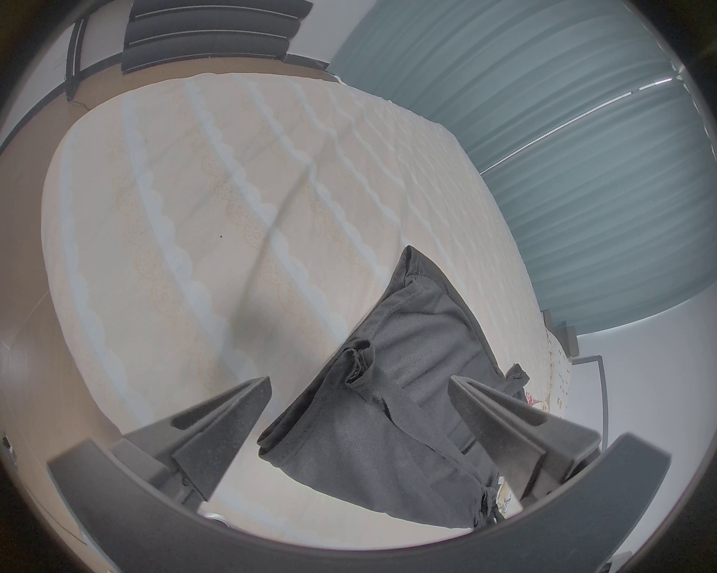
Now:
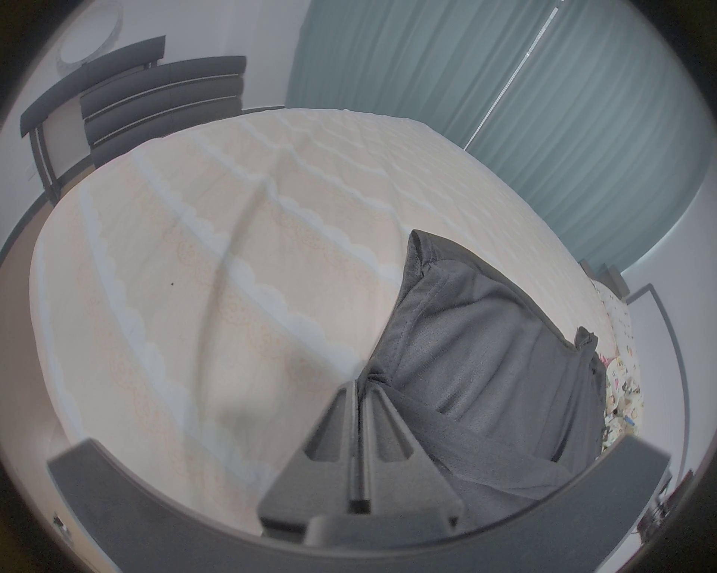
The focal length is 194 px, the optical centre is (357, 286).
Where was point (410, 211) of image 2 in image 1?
[412, 227]
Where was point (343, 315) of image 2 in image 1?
[343, 296]
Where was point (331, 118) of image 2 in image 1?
[374, 108]
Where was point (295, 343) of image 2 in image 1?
[309, 307]
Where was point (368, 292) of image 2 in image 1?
[364, 284]
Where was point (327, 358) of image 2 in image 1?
[327, 323]
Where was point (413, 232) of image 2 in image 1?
[408, 247]
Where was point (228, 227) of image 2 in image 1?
[273, 200]
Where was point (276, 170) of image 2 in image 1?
[318, 154]
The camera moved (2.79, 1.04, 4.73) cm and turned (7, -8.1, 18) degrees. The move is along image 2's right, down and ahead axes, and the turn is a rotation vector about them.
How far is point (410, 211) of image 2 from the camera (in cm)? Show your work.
Match in image 1: (412, 227)
Lens distortion: small
Without the rotation = (412, 227) rotated by (-7, 8.1, -18) degrees = (422, 231)
Disparity in y = 231 - 211 = 20 px
Pixels from centre = 231 - 286 = -55 px
Depth = (focal length * move down - pixels from centre * move ahead) / disparity = (194 * 1.04 - (-55) * 4.73) / 20 = (201.76 - (-260.15)) / 20 = 461.91 / 20 = 23.1 cm
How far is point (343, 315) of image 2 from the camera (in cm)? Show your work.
Match in image 1: (343, 296)
Lens distortion: small
Without the rotation = (343, 296) rotated by (-7, 8.1, -18) degrees = (378, 319)
Disparity in x = 378 - 343 = 35 px
Pixels from centre = 378 - 357 = 21 px
Depth = (focal length * move right - pixels from centre * move ahead) / disparity = (194 * 2.79 - 21 * 4.73) / 35 = (541.26 - 99.33) / 35 = 441.93 / 35 = 12.6 cm
